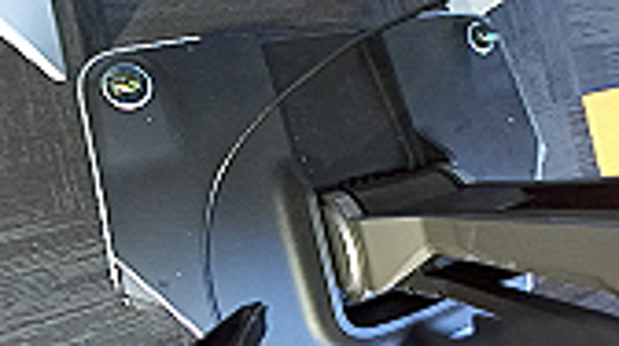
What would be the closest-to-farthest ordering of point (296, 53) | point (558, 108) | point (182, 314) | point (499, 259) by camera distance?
point (499, 259) < point (182, 314) < point (296, 53) < point (558, 108)

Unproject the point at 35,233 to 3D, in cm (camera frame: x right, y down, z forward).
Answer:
(-47.8, 9.1, 58.3)

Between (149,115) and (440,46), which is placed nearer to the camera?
(149,115)

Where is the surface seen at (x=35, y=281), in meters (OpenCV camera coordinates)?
(-0.473, 0.174, 0.577)

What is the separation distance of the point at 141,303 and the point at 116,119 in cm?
22.0

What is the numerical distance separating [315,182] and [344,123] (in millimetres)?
108

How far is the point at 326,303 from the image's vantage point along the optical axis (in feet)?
1.280

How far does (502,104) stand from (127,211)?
0.584m

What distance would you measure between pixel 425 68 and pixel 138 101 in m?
0.419

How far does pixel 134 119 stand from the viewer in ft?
1.281

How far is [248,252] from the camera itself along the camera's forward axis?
396mm

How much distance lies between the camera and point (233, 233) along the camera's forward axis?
39.7cm

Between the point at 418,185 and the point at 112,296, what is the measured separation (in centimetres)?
57.6

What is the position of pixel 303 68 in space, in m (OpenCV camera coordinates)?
(-0.001, -0.177, 0.513)

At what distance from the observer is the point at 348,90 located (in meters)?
0.520

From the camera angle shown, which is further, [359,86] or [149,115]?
[359,86]

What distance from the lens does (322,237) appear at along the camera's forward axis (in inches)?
15.10

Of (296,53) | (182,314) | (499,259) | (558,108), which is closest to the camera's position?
(499,259)

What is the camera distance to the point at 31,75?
0.593 m

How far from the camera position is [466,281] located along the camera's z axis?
251mm

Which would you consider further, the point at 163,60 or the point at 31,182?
the point at 31,182

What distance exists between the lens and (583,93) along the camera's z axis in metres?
1.016

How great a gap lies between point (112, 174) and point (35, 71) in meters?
0.397
